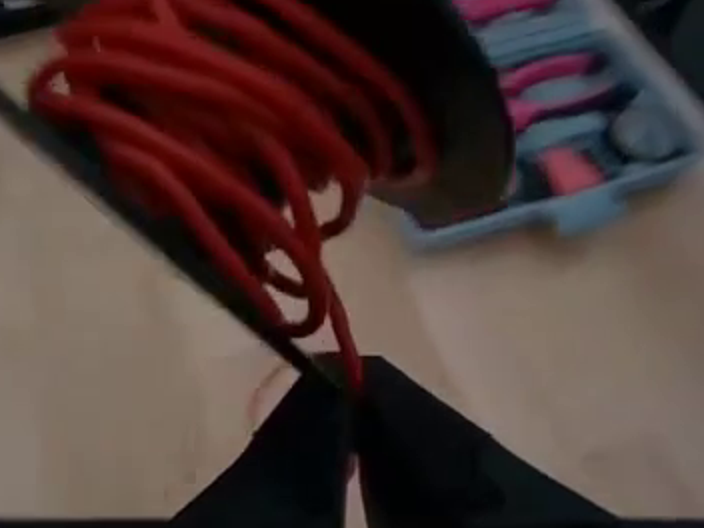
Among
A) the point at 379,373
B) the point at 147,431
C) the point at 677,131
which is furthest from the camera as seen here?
the point at 677,131

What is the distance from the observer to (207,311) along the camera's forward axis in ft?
1.187

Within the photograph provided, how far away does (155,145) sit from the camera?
0.215 feet

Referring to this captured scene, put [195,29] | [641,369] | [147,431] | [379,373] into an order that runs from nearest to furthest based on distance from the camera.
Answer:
1. [195,29]
2. [379,373]
3. [147,431]
4. [641,369]

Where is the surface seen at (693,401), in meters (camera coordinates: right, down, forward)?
(0.181, 0.073, 0.359)

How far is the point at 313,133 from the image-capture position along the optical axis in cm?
6.9

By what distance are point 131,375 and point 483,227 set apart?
212 millimetres

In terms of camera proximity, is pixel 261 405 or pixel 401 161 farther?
pixel 261 405

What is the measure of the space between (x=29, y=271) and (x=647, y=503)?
356 mm

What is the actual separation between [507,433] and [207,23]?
1.025ft

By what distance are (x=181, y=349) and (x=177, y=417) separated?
0.038m

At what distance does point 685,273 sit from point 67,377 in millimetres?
360

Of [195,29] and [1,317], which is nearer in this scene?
[195,29]

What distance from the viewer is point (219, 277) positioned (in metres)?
0.071

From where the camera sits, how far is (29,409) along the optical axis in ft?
1.068

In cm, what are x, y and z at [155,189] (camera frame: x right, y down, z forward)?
(-2.1, -0.8, 6.7)

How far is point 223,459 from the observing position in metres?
0.322

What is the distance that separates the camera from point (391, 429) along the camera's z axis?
0.265 feet

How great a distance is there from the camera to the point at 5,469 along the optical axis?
1.016 feet

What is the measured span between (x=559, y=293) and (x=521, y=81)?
0.479 feet

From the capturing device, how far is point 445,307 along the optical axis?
0.374 m

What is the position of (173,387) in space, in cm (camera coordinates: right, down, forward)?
(-9.6, 6.6, 33.8)

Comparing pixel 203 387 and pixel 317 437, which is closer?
pixel 317 437
